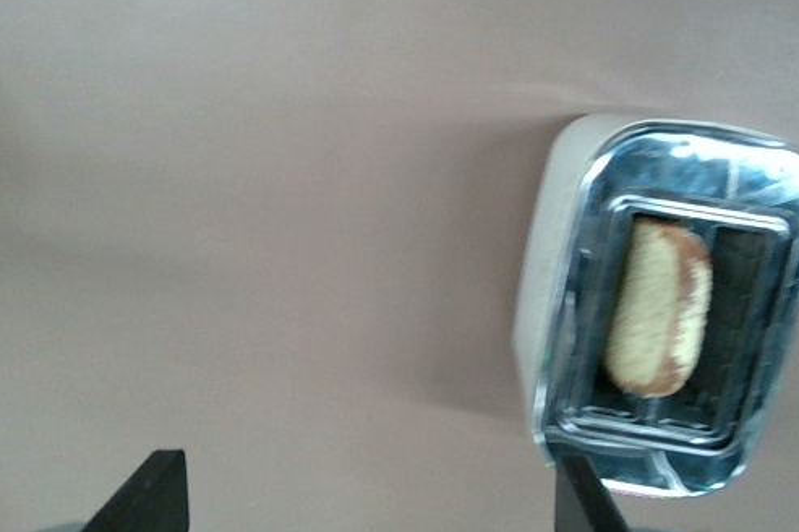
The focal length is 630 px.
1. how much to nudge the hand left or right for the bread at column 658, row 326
15.9 centimeters to the right
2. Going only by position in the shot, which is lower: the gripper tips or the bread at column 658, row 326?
the gripper tips
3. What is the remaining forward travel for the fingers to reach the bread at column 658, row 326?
21.4 centimeters
